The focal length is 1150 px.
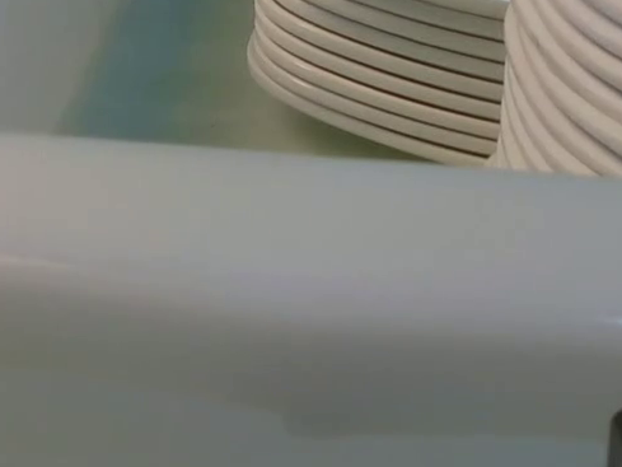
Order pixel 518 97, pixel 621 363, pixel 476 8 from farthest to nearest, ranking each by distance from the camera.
pixel 476 8, pixel 518 97, pixel 621 363

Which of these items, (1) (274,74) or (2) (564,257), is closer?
(2) (564,257)

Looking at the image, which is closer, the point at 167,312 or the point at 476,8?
the point at 167,312

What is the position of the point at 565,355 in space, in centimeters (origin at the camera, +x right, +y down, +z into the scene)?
(2.7, 1.3, 12.3)

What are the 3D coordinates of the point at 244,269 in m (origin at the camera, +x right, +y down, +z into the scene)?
(-0.007, 0.004, 0.128)

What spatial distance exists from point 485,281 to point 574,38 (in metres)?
0.106

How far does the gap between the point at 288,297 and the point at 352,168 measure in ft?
0.081

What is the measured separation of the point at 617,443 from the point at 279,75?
0.920ft

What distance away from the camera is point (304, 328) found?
4.95 inches

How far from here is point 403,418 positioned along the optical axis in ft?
0.428

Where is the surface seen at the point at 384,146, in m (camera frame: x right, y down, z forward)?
(0.026, -0.030, 0.397)

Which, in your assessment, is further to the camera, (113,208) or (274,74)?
(274,74)

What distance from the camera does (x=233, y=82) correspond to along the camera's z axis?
45.8 centimetres

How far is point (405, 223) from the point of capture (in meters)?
0.134

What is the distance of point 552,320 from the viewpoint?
0.124 metres

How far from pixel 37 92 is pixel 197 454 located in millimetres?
261

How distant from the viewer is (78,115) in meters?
0.439

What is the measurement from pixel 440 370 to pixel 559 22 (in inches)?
4.61

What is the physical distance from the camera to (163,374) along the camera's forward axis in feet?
0.433

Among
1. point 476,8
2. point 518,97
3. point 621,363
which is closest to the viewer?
point 621,363

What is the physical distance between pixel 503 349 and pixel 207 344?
3.2 centimetres

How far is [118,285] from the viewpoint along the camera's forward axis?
128 millimetres

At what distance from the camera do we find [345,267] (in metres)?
0.128
